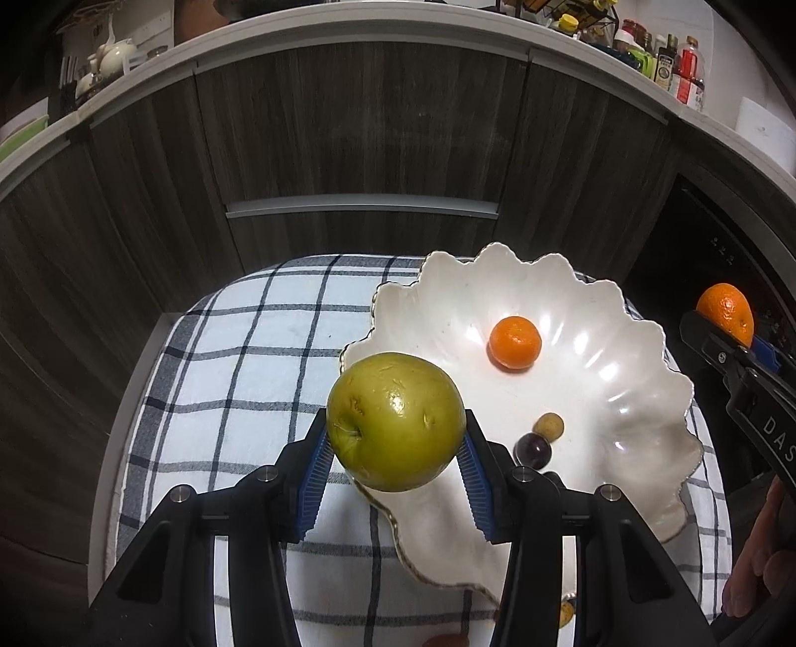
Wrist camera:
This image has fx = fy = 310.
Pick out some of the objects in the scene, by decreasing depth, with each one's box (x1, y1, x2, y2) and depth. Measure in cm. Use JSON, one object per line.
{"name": "checkered tablecloth", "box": [109, 255, 731, 647], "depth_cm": 24.1}
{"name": "white scalloped bowl", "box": [340, 243, 702, 603], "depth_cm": 23.7}
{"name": "small brown longan", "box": [532, 412, 564, 442], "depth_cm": 19.7}
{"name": "dark purple grape", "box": [514, 433, 552, 470], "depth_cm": 18.4}

